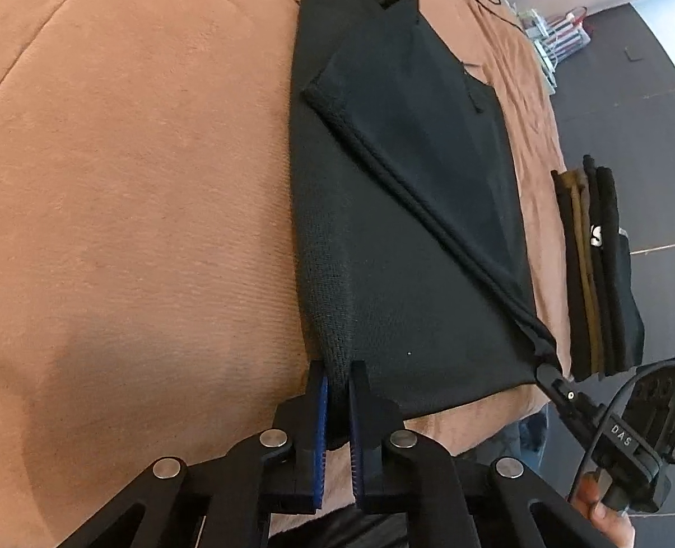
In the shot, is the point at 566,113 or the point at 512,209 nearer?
the point at 512,209

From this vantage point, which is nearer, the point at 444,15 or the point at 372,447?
the point at 372,447

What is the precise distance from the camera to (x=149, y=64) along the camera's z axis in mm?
101

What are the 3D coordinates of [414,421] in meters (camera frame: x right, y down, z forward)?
(0.040, 0.075, 0.162)

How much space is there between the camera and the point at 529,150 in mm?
390

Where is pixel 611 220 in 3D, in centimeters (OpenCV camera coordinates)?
(40.7, -8.1, 38.7)

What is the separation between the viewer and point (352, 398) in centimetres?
9.9

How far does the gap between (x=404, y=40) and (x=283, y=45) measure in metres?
0.082

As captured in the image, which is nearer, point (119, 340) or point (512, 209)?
point (119, 340)

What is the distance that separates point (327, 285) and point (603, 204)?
49.8 cm

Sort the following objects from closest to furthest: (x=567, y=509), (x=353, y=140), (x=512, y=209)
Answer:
(x=567, y=509) < (x=353, y=140) < (x=512, y=209)

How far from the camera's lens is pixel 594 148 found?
1.141m

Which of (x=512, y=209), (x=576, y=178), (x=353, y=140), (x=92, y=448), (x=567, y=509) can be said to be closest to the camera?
(x=567, y=509)

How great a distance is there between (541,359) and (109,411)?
310 millimetres

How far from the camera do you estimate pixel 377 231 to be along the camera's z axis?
157 mm

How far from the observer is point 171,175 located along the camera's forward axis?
0.104 metres

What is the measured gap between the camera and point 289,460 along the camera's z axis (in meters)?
0.073

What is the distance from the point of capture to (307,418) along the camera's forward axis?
87 mm

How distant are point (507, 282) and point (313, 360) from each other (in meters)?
0.167

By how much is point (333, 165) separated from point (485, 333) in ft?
0.487

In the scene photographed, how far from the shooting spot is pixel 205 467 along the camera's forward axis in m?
0.067

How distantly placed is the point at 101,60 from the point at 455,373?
0.227 m

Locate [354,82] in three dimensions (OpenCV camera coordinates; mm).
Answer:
(8, -95, 151)
